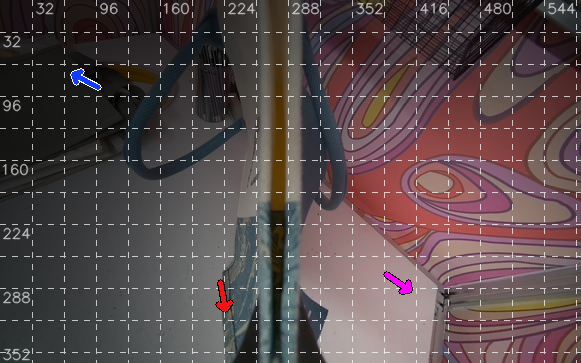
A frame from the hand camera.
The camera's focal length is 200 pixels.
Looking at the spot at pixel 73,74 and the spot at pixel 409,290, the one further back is the spot at pixel 409,290.
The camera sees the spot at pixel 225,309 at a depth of 33.4 centimeters.
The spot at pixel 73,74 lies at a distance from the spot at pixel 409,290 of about 87.6 centimeters.
